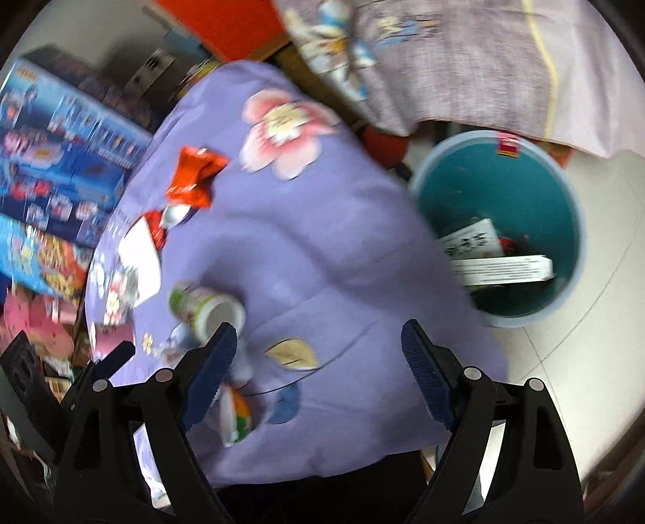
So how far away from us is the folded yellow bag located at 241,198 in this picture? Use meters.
I can't find the folded yellow bag in this picture.
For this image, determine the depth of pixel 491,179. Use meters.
~0.287 m.
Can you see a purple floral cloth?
Yep.
